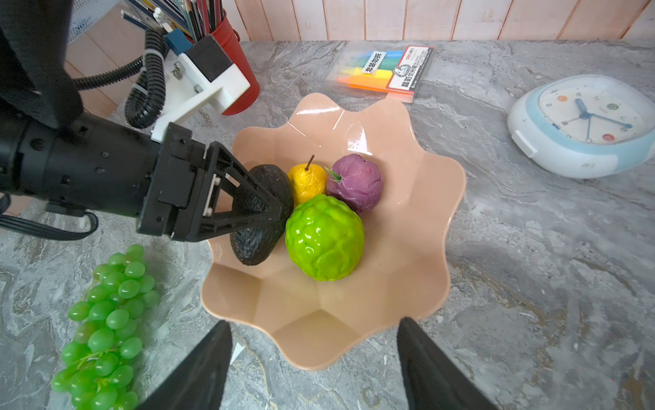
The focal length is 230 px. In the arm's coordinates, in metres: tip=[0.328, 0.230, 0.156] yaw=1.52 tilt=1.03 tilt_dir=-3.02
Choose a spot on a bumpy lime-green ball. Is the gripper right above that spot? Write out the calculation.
Bumpy lime-green ball: at (324, 225)
Where the gripper would land: (341, 338)
Error right in the picture ≈ -0.007 m
Error up in the picture ≈ 0.077 m
Picture right, in the arm's axes = (cos(yaw), sin(yaw)) = (cos(1.52), sin(1.52)) = (0.051, 0.999)
Picture up, in the arm's axes = (-sin(yaw), cos(yaw)) = (-0.999, 0.051)
Move = error right · picture right + error up · picture up = -0.007 · (0.051, 0.999) + 0.077 · (-0.999, 0.051) = (-0.077, -0.003) m
New position = tip + move = (0.328, 0.230) + (-0.077, -0.003) = (0.251, 0.227) m
Distance to move = √((-0.077)² + (-0.003)²) = 0.077 m
Lined up (within 0.02 m)? 0.077 ≥ 0.02, so no
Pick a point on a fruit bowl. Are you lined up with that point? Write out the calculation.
Fruit bowl: at (317, 318)
Where the gripper would land: (341, 338)
Error right in the picture ≈ -0.022 m
Error up in the picture ≈ 0.014 m
Picture right, in the arm's axes = (cos(yaw), sin(yaw)) = (cos(1.52), sin(1.52)) = (0.051, 0.999)
Picture up, in the arm's axes = (-sin(yaw), cos(yaw)) = (-0.999, 0.051)
Move = error right · picture right + error up · picture up = -0.022 · (0.051, 0.999) + 0.014 · (-0.999, 0.051) = (-0.015, -0.021) m
New position = tip + move = (0.328, 0.230) + (-0.015, -0.021) = (0.313, 0.209) m
Distance to move = √((-0.015)² + (-0.021)²) = 0.026 m
Lined up (within 0.02 m)? 0.026 ≥ 0.02, so no
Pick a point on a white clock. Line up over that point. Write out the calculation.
White clock: at (581, 124)
Where the gripper would land: (341, 338)
Error right in the picture ≈ 0.229 m
Error up in the picture ≈ 0.157 m
Picture right, in the arm's axes = (cos(yaw), sin(yaw)) = (cos(1.52), sin(1.52)) = (0.051, 0.999)
Picture up, in the arm's axes = (-sin(yaw), cos(yaw)) = (-0.999, 0.051)
Move = error right · picture right + error up · picture up = 0.229 · (0.051, 0.999) + 0.157 · (-0.999, 0.051) = (-0.145, 0.237) m
New position = tip + move = (0.328, 0.230) + (-0.145, 0.237) = (0.183, 0.467) m
Distance to move = √((-0.145)² + 0.237²) = 0.278 m
Lined up to begin with (within 0.02 m)? 0.278 ≥ 0.02, so no
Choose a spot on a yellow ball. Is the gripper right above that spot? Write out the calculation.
Yellow ball: at (308, 181)
Where the gripper would land: (341, 338)
Error right in the picture ≈ -0.025 m
Error up in the picture ≈ 0.131 m
Picture right, in the arm's axes = (cos(yaw), sin(yaw)) = (cos(1.52), sin(1.52)) = (0.051, 0.999)
Picture up, in the arm's axes = (-sin(yaw), cos(yaw)) = (-0.999, 0.051)
Move = error right · picture right + error up · picture up = -0.025 · (0.051, 0.999) + 0.131 · (-0.999, 0.051) = (-0.132, -0.018) m
New position = tip + move = (0.328, 0.230) + (-0.132, -0.018) = (0.196, 0.212) m
Distance to move = √((-0.132)² + (-0.018)²) = 0.133 m
Lined up (within 0.02 m)? 0.133 ≥ 0.02, so no
